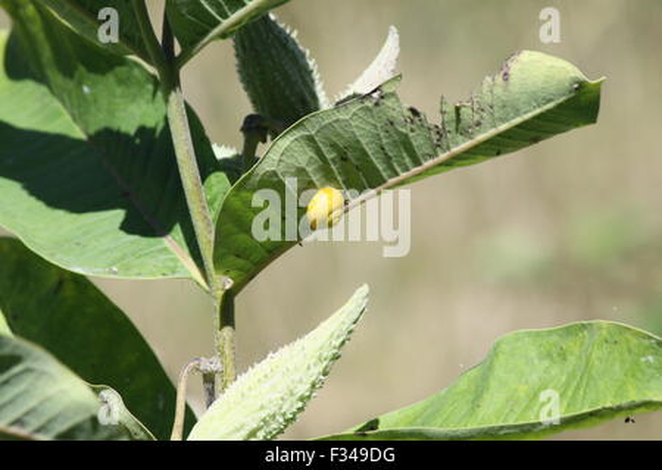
- What's the actual width across the milkweed seed pod located at (x=277, y=72), in inches? Tell me briefly.
- 1.2 inches, roughly.
- What's the actual width across the yellow snail, in inches? Tell me briefly.
- 0.5 inches, roughly.
- What's the actual width across the green seed pod located at (x=280, y=382), in inches? Tell me briefly.
- 0.9 inches, roughly.
- Guess how far the yellow snail is from the lens. Give it in inches. Tell me briefly.
- 23.2 inches or so.
- Please tell me the depth of the green leaf located at (x=397, y=149) as seen from the camera. Give it in inches. Tell me briefly.
- The depth is 23.5 inches.
- Along the viewing direction, how far away is the green seed pod located at (x=280, y=382), in inches? Tell me briefly.
- I'd estimate 21.6 inches.
- What's the distance from my viewpoint to the milkweed seed pod located at (x=277, y=72), in inches? Tell me briefly.
- 25.9 inches, roughly.
- how long is the green seed pod located at (x=280, y=382) actually, not in the image
Give it in inches. Tell me briefly.
- 3.2 inches, roughly.
